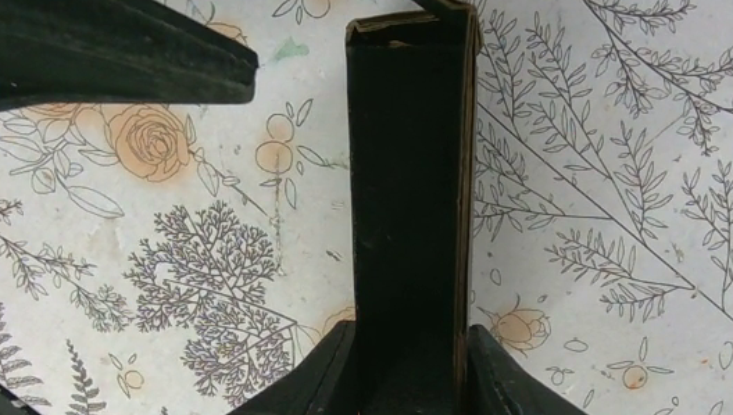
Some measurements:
So how much further back is point [22, 346] than point [83, 63], then? Tell me briefly.
The depth offset of point [22, 346] relative to point [83, 63] is 0.158m.
So how much further back is point [22, 218] than point [697, 93], then? Tell me briefly.
The depth offset of point [22, 218] relative to point [697, 93] is 0.033m.
Estimate depth: point [693, 282]. Tell me briefly.
Point [693, 282] sits 0.200m from the camera.
How far into the scene is point [519, 185], counting from the camera? Tell me briefly.
The depth of point [519, 185] is 0.201m.
